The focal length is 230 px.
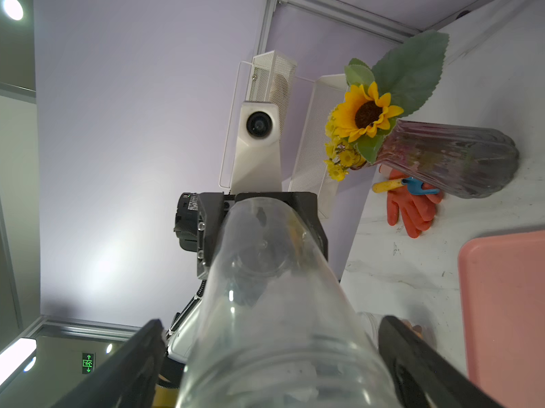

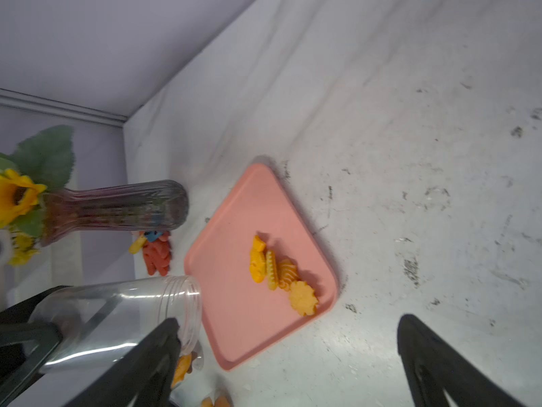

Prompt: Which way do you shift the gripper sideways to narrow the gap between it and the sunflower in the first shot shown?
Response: Right.

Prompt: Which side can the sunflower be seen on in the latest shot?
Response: Left.

